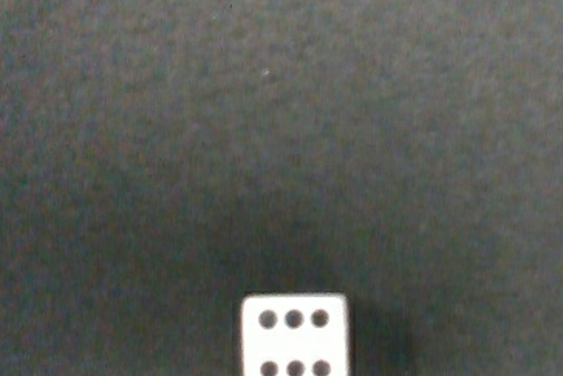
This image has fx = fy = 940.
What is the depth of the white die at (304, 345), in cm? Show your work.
Physical size ≈ 1.7 cm
Edges: (242, 345), (348, 345)
Apparent size = 348 - 242 = 106 px
Depth = focal length × physical size / apparent size = 940 × 1.7 / 106 = 15.1 cm
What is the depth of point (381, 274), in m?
0.168
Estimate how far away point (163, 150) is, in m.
0.168
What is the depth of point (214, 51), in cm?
16.8
